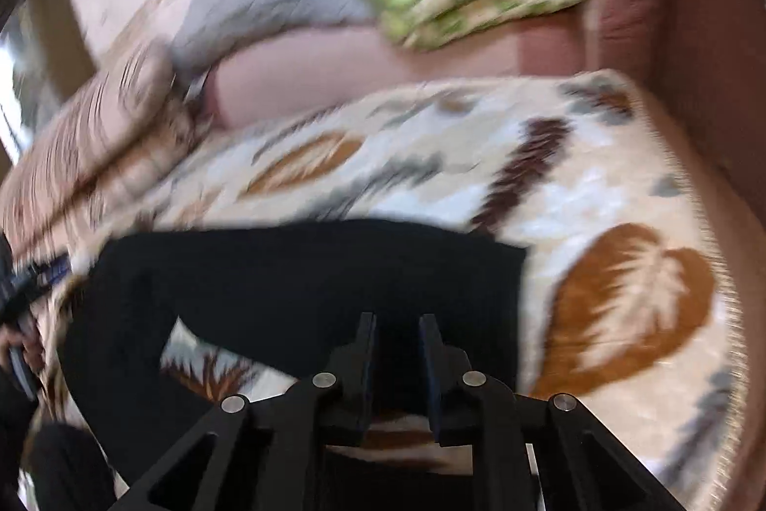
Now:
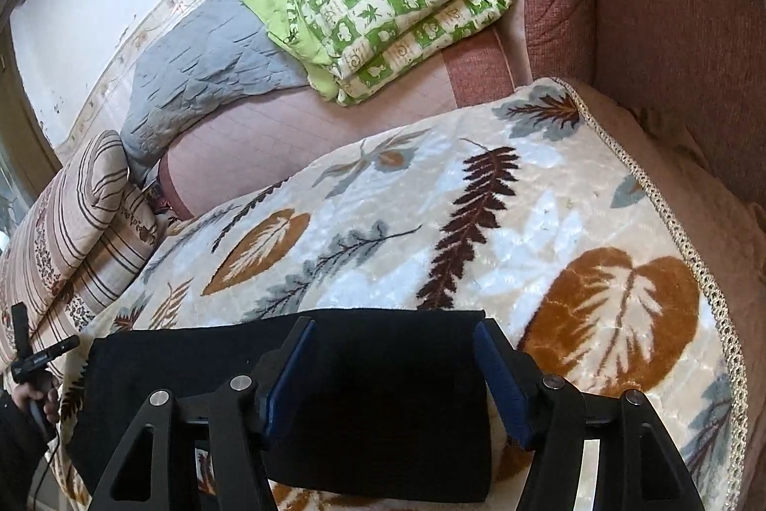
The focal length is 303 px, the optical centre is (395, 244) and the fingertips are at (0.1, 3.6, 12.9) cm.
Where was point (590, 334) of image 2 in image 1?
[620, 293]
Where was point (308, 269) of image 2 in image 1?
[357, 186]
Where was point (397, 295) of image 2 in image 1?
[451, 217]
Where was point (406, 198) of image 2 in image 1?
[462, 141]
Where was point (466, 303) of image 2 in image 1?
[515, 238]
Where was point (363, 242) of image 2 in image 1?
[417, 170]
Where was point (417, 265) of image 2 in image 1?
[472, 197]
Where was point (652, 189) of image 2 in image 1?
[690, 190]
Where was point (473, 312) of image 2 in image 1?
[520, 249]
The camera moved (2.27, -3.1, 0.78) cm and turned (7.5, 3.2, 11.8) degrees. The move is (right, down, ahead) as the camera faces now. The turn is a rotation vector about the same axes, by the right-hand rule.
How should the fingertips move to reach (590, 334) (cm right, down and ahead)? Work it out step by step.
In image 1: (620, 293)
Lens distortion: too large to triangulate
Depth by eye ≈ 14.6 cm
Right of the camera ≈ 11.5 cm
Down from the camera ≈ 5.3 cm
From the fingertips = (right, down, depth) − fingertips = (11.5, 5.3, 14.6) − (0.1, 3.6, 12.9) = (11.4, 1.7, 1.7) cm
If I closed now, would that point be between the fingertips? no
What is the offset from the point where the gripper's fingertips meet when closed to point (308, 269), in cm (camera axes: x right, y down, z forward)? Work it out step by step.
In image 1: (357, 186)
Lens distortion: small
With the camera's turn undone = (357, 186) rotated by (-7.5, -3.2, -11.8) degrees = (333, 236)
Disparity in y = 236 − 269 = -33 px
Pixels from centre = 236 − 244 = -8 px
Depth = (focal length × move down − pixels from centre × move ahead) / disparity = (303 × (-3.1) − (-8) × 0.78) / (-33) = (-939.3 − (-6.24)) / (-33) = -933.06 / (-33) = 28.3 cm
Right of the camera ≈ -8.3 cm
Down from the camera ≈ 2.4 cm
From the fingertips = (right, down, depth) − fingertips = (-8.3, 2.4, 28.3) − (0.1, 3.6, 12.9) = (-8.4, -1.2, 15.4) cm
If I closed now, would that point be between the fingertips? no
